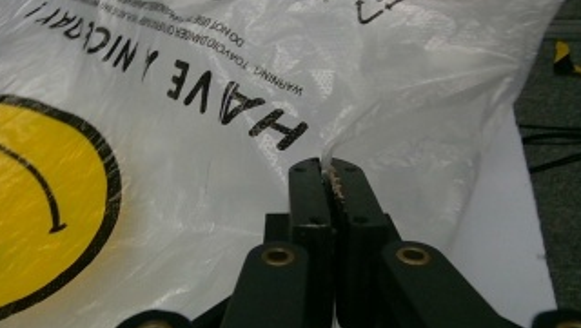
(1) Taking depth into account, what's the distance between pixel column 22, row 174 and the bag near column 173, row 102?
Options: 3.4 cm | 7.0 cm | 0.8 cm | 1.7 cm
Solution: 7.0 cm
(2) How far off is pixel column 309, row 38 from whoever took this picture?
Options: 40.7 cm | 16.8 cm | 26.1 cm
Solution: 16.8 cm
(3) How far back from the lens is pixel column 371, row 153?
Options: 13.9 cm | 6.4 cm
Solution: 13.9 cm
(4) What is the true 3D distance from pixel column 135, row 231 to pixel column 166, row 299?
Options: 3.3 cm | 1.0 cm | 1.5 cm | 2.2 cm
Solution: 3.3 cm
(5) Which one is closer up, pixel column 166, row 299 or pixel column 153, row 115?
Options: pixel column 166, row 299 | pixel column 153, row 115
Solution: pixel column 166, row 299
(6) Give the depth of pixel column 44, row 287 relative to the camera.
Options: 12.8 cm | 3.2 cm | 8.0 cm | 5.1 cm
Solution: 12.8 cm
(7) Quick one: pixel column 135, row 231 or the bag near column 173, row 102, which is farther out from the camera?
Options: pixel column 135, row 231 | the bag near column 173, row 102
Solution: the bag near column 173, row 102
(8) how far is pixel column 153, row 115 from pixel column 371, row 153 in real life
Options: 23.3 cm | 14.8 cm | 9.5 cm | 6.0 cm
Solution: 9.5 cm
